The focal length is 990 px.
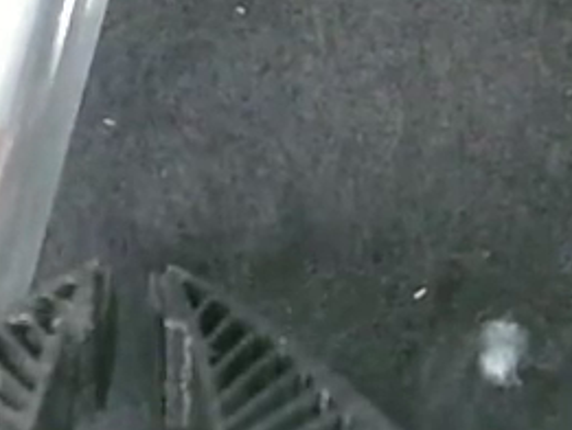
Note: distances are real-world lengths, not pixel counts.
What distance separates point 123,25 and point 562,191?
6.6 centimetres

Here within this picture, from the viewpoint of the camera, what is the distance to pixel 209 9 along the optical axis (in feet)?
0.46

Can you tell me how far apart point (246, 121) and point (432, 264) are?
0.03 m

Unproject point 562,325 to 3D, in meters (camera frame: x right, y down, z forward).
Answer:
(0.038, 0.015, 0.143)

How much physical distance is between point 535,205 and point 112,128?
60mm

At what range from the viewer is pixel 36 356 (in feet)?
0.38

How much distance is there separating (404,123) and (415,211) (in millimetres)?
12

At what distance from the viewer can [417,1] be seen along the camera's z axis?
14.1cm

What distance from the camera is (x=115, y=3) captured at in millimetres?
139

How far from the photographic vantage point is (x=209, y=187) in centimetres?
13.9

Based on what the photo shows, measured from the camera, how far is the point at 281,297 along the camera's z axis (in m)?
0.14

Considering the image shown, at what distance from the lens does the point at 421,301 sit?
141 mm

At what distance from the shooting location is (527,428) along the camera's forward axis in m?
0.14

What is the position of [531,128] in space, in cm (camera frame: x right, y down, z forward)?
(3.4, -1.2, 14.2)

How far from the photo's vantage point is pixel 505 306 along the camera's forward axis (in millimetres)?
142

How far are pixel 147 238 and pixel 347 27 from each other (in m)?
0.04

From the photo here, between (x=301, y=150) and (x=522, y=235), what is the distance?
1.29 inches

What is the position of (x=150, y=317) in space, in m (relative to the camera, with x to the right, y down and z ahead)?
(-0.019, 0.014, 0.140)
